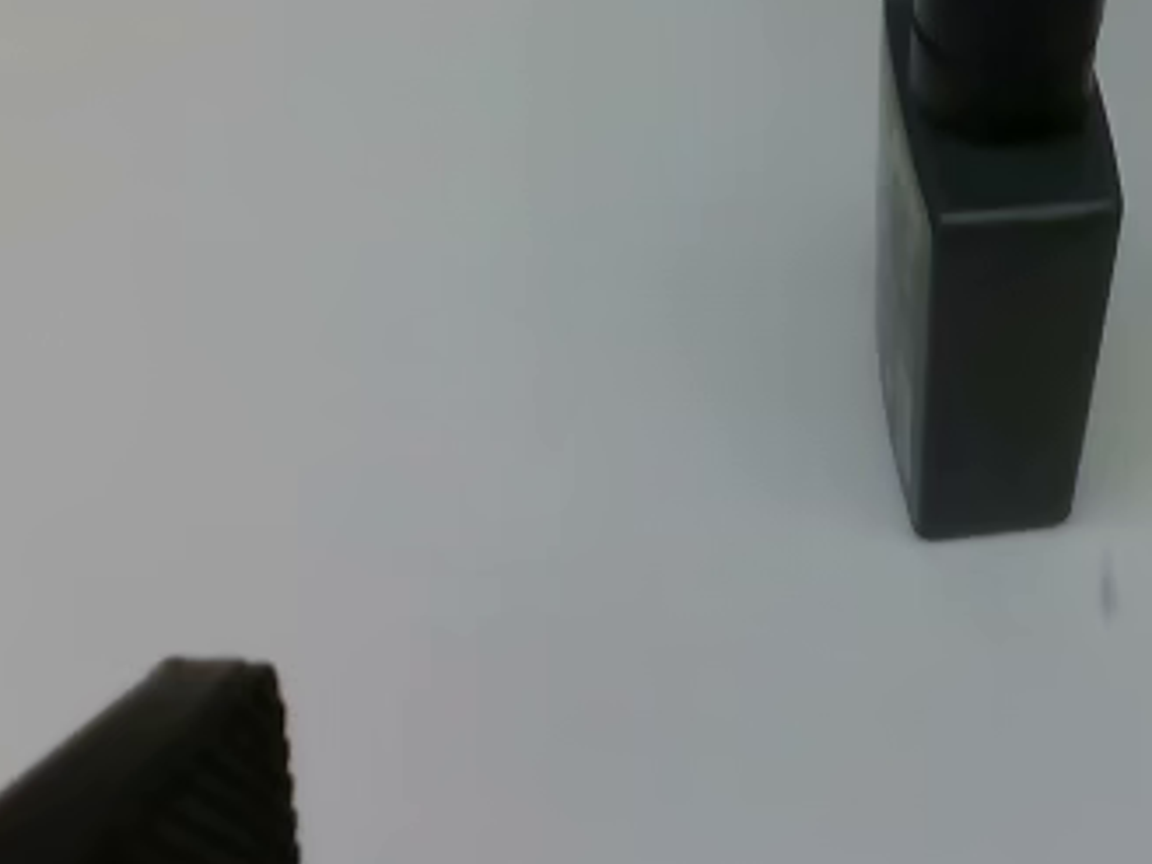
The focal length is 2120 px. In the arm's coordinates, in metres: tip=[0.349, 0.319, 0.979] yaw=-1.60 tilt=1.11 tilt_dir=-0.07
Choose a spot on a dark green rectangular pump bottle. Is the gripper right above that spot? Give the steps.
Dark green rectangular pump bottle: at (999, 239)
Going straight down, the gripper lands: below the picture
Error right in the picture ~ 0.031 m
Error up in the picture ~ 0.160 m
Picture right, in the arm's axes = (cos(yaw), sin(yaw)) = (cos(-1.60), sin(-1.60)) = (-0.029, -1.000)
Picture up, in the arm's axes = (-sin(yaw), cos(yaw)) = (1.000, -0.029)
Move = error right * picture right + error up * picture up = 0.031 * (-0.029, -1.000) + 0.160 * (1.000, -0.029) = (0.159, -0.036) m
Goal = tip + move = (0.349, 0.319) + (0.159, -0.036) = (0.508, 0.283) m
Length of the move = sqrt(0.159**2 + (-0.036)**2) = 0.163 m
Lined up (within 0.02 m)? 0.163 >= 0.02, so no
